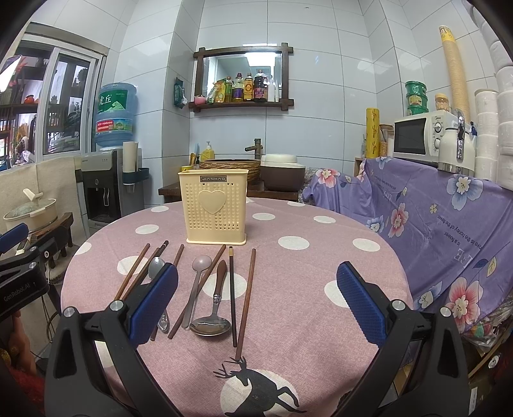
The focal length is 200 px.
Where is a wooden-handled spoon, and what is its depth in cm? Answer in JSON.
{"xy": [213, 324], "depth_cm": 18.5}
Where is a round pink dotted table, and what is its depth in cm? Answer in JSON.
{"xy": [305, 320], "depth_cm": 21.2}
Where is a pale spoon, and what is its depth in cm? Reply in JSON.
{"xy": [201, 261], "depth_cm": 32.3}
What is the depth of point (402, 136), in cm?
83.4
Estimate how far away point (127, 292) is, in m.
0.23
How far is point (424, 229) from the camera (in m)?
0.52
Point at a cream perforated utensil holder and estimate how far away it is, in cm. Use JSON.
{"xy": [214, 205], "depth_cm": 39.2}
